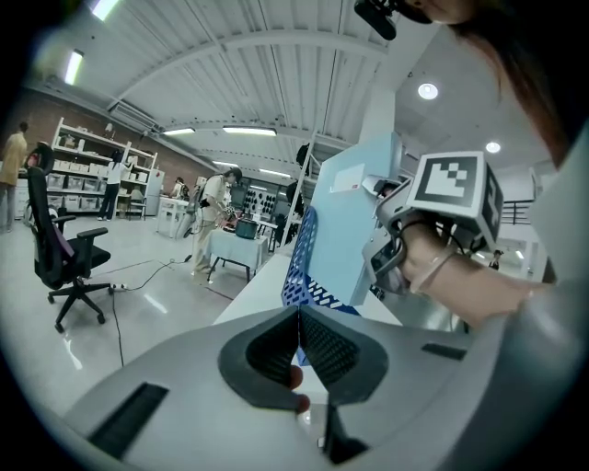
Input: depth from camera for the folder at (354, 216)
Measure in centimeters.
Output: 23.1 centimetres from the camera.
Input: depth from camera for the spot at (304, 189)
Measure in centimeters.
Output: 171.8 centimetres from the camera.
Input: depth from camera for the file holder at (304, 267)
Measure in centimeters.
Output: 32.1 centimetres from the camera.
